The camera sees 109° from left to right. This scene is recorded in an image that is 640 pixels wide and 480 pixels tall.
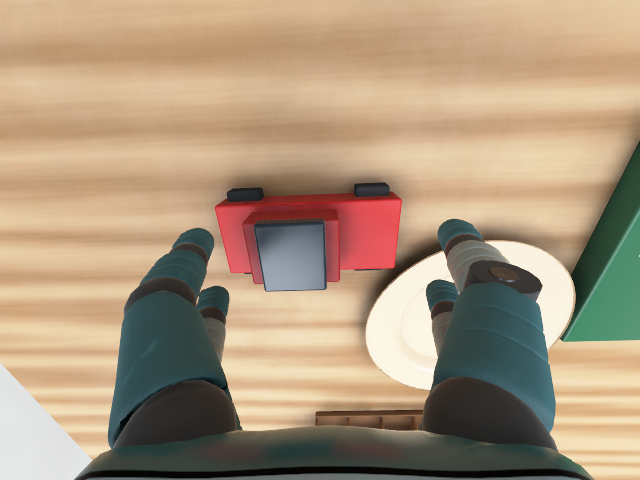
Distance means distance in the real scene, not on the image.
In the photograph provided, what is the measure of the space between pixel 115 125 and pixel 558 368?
20.52 inches

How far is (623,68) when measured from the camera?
15.3 cm

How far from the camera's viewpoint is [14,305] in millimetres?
244

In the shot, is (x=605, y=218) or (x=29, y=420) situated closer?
(x=605, y=218)

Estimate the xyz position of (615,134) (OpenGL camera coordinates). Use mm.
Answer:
(221, 79, -170)

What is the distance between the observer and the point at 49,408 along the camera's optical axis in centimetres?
32.5

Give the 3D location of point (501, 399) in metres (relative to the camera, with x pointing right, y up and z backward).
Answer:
(0.030, -0.026, -0.037)

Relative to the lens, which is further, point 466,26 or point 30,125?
point 30,125

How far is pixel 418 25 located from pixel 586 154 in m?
0.163

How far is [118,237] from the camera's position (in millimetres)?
209

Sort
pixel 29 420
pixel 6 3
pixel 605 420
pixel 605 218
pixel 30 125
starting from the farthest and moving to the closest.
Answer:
pixel 29 420 > pixel 605 420 > pixel 605 218 > pixel 30 125 > pixel 6 3

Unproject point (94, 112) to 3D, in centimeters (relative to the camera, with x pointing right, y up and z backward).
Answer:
(-16.5, 9.3, -16.6)

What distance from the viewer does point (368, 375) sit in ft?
0.948

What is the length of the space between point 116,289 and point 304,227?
229 mm

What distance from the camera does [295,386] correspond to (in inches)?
11.79

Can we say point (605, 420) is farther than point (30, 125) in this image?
Yes

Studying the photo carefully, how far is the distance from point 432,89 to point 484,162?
0.070 meters

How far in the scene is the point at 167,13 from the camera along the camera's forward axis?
143 millimetres

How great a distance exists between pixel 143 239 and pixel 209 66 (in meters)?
0.157

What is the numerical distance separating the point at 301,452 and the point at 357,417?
14.30 inches

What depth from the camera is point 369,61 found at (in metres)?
0.152

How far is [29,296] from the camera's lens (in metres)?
0.239

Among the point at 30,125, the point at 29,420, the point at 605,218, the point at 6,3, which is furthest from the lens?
the point at 29,420
